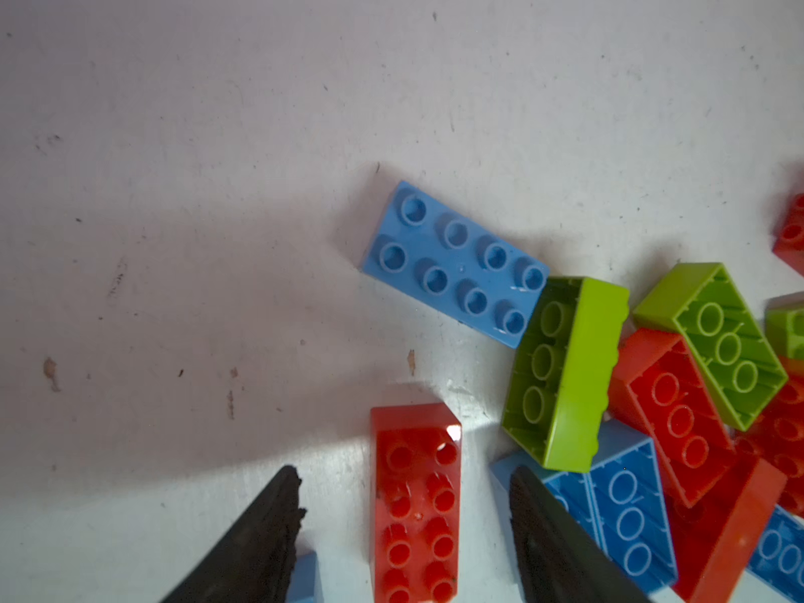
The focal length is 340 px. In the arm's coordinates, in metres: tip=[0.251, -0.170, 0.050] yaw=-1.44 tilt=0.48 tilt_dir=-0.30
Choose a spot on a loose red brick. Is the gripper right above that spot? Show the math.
Loose red brick: pixel (415, 501)
Going straight down, the gripper lands at: (388, 455)
Gap right in the image ~ 0.011 m
Gap up in the image ~ -0.019 m
Image right, in the arm's axes = (cos(yaw), sin(yaw)) = (cos(-1.44), sin(-1.44)) = (0.130, -0.991)
Image up, in the arm's axes = (-sin(yaw), cos(yaw)) = (0.991, 0.130)
Move = gap right * image right + gap up * image up = 0.011 * (0.130, -0.991) + (-0.019) * (0.991, 0.130) = (-0.017, -0.013) m
Target = tip + move = (0.251, -0.170) + (-0.017, -0.013) = (0.234, -0.183) m
Length of the move = sqrt((-0.017)**2 + (-0.013)**2) = 0.021 m
Lined up (within 0.02 m)? 0.021 >= 0.02, so no
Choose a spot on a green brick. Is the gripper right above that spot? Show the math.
Green brick: pixel (566, 373)
Going straight down, the gripper lands at: (388, 455)
Gap right in the image ~ 0.062 m
Gap up in the image ~ 0.024 m
Image right, in the arm's axes = (cos(yaw), sin(yaw)) = (cos(-1.44), sin(-1.44)) = (0.130, -0.991)
Image up, in the arm's axes = (-sin(yaw), cos(yaw)) = (0.991, 0.130)
Move = gap right * image right + gap up * image up = 0.062 * (0.130, -0.991) + 0.024 * (0.991, 0.130) = (0.032, -0.058) m
Target = tip + move = (0.251, -0.170) + (0.032, -0.058) = (0.283, -0.228) m
Length of the move = sqrt(0.032**2 + (-0.058)**2) = 0.066 m
Lined up (within 0.02 m)? 0.066 >= 0.02, so no
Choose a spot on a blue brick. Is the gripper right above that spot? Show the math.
Blue brick: pixel (455, 264)
Going straight down, the gripper lands at: (388, 455)
Gap right in the image ~ 0.025 m
Gap up in the image ~ 0.059 m
Image right, in the arm's axes = (cos(yaw), sin(yaw)) = (cos(-1.44), sin(-1.44)) = (0.130, -0.991)
Image up, in the arm's axes = (-sin(yaw), cos(yaw)) = (0.991, 0.130)
Move = gap right * image right + gap up * image up = 0.025 * (0.130, -0.991) + 0.059 * (0.991, 0.130) = (0.062, -0.017) m
Target = tip + move = (0.251, -0.170) + (0.062, -0.017) = (0.313, -0.187) m
Length of the move = sqrt(0.062**2 + (-0.017)**2) = 0.064 m
Lined up (within 0.02 m)? 0.064 >= 0.02, so no
